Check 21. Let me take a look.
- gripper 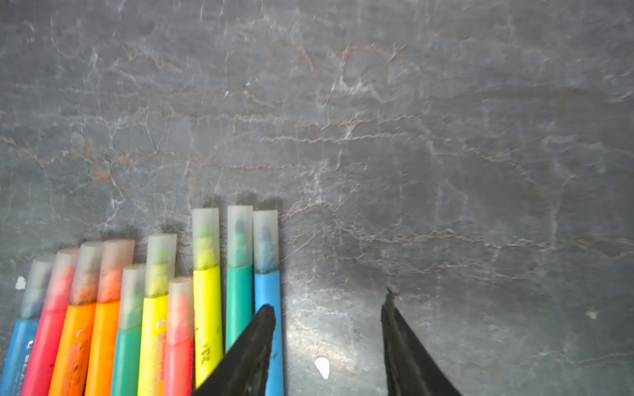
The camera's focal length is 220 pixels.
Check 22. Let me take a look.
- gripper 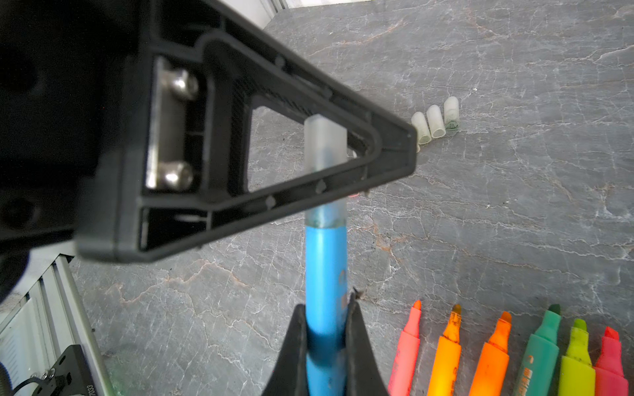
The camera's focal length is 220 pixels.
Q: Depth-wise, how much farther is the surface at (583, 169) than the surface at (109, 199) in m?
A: About 0.14 m.
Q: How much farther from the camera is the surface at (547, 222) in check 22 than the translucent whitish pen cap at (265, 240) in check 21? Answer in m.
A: 0.05 m.
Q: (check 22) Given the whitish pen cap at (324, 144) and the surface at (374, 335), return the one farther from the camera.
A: The surface at (374, 335).
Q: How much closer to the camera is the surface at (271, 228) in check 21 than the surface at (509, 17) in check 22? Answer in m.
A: 0.17 m.
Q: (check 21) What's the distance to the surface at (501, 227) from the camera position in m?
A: About 0.14 m.
